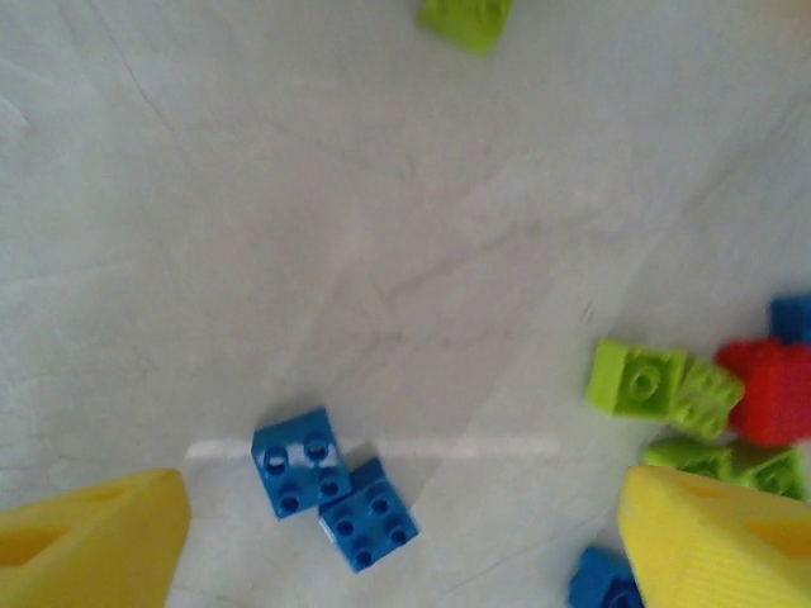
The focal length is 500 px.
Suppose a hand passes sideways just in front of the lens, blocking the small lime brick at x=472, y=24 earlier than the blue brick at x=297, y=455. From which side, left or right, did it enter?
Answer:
Right.
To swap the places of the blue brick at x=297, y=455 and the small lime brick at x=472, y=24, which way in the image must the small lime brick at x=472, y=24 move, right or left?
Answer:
Left.
